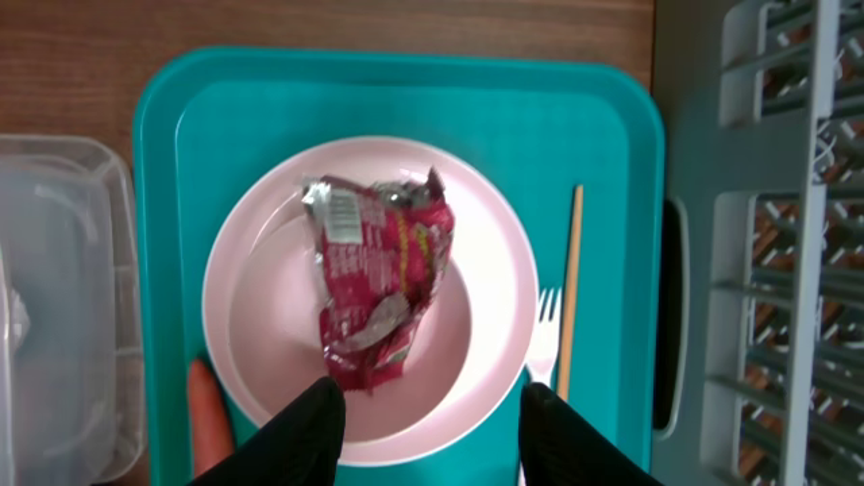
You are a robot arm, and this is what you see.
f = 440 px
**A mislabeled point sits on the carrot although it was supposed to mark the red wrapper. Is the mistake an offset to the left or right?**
left

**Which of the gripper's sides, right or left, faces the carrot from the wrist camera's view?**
left

